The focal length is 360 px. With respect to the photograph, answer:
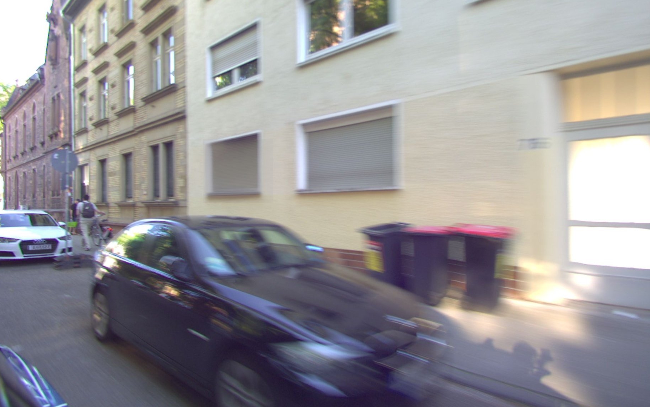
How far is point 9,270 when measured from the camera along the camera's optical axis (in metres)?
8.44

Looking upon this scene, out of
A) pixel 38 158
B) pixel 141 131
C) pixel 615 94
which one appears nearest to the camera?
pixel 615 94

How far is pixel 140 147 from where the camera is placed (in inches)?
509

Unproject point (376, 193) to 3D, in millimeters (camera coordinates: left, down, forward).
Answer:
(-928, -178, 6486)

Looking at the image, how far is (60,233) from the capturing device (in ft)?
32.1

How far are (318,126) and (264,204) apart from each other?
2259 millimetres

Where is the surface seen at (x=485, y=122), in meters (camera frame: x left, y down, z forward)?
(-2.35, -1.15, 5.28)

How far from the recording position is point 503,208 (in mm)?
5178

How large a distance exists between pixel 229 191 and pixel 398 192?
5.18 m

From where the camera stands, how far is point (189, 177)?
34.8ft

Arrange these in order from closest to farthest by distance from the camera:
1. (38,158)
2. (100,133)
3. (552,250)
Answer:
(552,250) → (100,133) → (38,158)

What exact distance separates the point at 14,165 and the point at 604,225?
128 feet

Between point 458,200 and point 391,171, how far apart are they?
4.34 feet

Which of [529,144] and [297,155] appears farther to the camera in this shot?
[297,155]

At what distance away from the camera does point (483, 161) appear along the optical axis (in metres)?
5.33

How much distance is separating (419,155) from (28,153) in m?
31.3

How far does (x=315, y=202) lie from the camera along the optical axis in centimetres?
743

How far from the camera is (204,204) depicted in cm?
1010

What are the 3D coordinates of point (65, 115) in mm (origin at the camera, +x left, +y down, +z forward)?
(14125, -4648, 18897)

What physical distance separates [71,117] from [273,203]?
16.7 metres

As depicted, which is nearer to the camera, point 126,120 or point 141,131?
point 141,131

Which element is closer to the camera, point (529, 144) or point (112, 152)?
point (529, 144)

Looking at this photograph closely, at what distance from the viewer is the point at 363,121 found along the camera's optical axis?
6.78 meters
